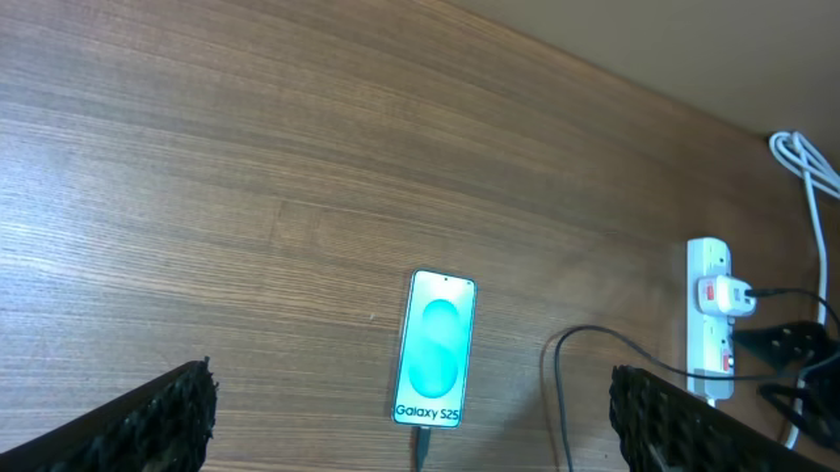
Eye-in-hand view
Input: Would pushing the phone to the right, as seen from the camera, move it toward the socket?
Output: yes
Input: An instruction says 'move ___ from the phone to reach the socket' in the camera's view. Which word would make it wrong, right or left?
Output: left
